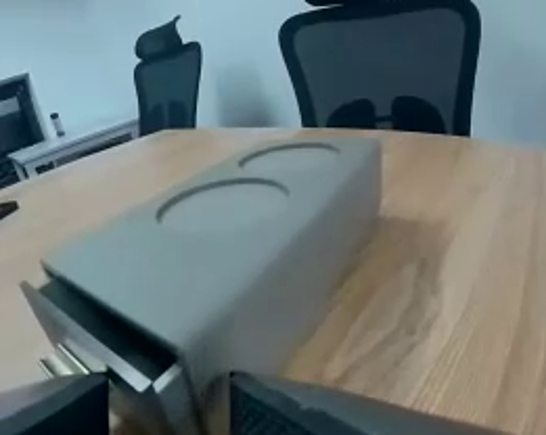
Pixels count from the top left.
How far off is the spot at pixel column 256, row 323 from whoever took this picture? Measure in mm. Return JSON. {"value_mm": 119}
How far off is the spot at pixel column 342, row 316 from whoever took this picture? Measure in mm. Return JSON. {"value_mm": 186}
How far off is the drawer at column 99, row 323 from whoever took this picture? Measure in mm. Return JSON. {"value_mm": 106}
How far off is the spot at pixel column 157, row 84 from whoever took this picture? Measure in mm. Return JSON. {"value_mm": 1466}
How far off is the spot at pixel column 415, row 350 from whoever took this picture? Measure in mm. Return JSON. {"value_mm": 159}
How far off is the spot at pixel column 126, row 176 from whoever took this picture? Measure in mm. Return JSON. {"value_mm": 539}
